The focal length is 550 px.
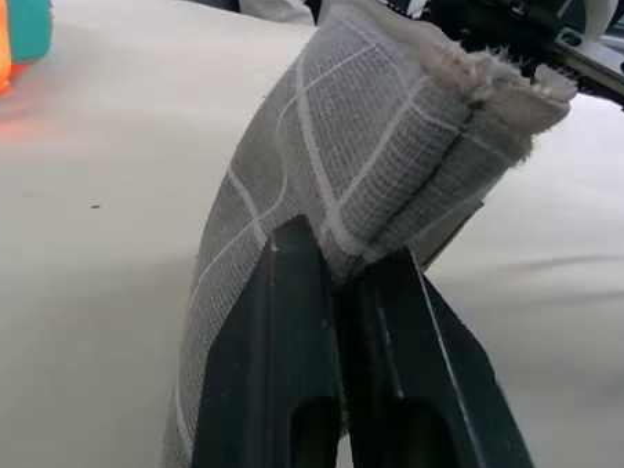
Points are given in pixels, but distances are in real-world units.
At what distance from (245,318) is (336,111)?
39 millimetres

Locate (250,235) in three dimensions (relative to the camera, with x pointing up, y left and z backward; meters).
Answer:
(0.000, 0.013, -0.114)

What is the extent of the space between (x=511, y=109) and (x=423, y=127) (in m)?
0.01

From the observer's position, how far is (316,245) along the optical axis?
0.08m

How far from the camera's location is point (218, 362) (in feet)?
0.21

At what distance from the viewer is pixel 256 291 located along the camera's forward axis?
6.8 cm

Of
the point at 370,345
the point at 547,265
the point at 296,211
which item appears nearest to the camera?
the point at 370,345

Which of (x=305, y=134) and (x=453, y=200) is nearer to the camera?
(x=453, y=200)

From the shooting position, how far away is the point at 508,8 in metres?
0.18

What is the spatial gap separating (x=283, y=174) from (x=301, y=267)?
0.04 m

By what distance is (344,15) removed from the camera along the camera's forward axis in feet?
0.34

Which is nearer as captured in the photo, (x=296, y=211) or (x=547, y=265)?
(x=296, y=211)

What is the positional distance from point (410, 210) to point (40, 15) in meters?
0.42

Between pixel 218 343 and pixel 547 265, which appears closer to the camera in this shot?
pixel 218 343

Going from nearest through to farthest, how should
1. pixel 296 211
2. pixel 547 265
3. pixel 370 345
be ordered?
pixel 370 345 → pixel 296 211 → pixel 547 265

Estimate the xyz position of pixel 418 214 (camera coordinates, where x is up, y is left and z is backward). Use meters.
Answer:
(0.003, -0.014, -0.072)

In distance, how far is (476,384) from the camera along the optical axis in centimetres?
6.4

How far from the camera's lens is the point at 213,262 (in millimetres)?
124

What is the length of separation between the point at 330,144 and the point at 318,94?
0.02 metres

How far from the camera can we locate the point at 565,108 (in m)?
0.07

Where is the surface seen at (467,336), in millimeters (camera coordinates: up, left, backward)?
(-12, -18, -66)

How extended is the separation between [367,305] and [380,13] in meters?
0.05

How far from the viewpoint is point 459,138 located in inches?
2.62
